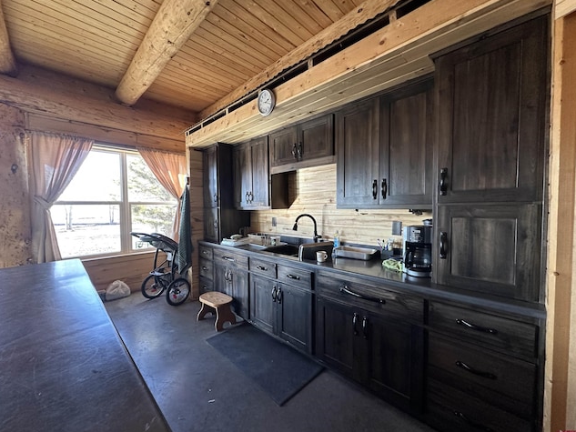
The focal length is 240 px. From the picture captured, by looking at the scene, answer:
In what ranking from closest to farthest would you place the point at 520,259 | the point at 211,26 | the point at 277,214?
the point at 520,259 < the point at 211,26 < the point at 277,214

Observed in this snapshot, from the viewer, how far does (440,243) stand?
59.2 inches

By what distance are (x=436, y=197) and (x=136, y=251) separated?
436 centimetres

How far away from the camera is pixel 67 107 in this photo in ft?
10.5

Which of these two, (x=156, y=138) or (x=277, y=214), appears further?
(x=156, y=138)

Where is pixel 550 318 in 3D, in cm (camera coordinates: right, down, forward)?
(118, 46, 109)

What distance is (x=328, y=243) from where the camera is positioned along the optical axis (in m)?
2.40

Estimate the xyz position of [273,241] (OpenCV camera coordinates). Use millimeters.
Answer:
(-199, 347, 3264)

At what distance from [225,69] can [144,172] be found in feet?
7.47

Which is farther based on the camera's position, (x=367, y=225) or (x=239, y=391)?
(x=367, y=225)

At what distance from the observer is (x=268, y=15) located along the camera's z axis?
2085 mm

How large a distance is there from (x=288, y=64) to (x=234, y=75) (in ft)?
2.86

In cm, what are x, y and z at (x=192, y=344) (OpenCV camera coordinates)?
(-100, 134, 250)

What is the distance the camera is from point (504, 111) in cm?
129

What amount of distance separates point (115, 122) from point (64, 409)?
13.3ft

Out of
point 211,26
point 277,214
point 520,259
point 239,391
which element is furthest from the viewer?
point 277,214

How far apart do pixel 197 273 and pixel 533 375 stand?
12.2ft

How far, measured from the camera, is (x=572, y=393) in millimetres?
1026

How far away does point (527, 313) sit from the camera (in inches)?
46.5

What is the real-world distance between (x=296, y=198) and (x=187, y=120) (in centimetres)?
270

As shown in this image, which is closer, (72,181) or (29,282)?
(29,282)

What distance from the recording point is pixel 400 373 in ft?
5.29

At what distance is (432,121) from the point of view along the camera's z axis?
1690 mm
